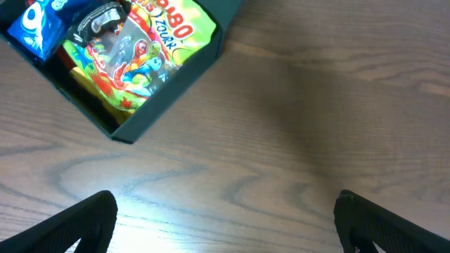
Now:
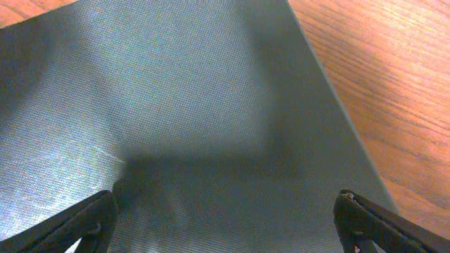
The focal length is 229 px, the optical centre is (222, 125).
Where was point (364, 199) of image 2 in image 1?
on the gripper
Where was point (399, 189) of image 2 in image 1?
[254, 49]
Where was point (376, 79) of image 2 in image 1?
out of view
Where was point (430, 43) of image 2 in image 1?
out of view
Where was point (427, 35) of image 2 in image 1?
out of view
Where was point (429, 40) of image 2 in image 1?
out of view
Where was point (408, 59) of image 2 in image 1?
out of view
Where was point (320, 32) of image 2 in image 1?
out of view
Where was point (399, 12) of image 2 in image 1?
out of view
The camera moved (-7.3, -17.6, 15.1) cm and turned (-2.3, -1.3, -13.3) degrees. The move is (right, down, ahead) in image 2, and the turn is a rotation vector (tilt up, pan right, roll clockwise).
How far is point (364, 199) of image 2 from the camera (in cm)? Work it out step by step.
Same point in image 1: it moves with the camera, so can't triangulate
Depth by eye ≈ 8.1 cm
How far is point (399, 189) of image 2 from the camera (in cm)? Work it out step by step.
Same point in image 1: (254, 49)
Lens distortion: small
Corrected for the turn = (254, 49) rotated by (2.3, 1.3, 13.3) degrees = (278, 49)
Disparity in y = 49 − 189 = -140 px
Pixels from centre = 49 − 125 = -76 px
Depth = (focal length × move down − pixels from centre × move ahead) ÷ disparity = (229 × (-17.6) − (-76) × 15.1) ÷ (-140) = (-4030.4 − (-1147.6)) ÷ (-140) = -2882.8 ÷ (-140) = 20.6 cm
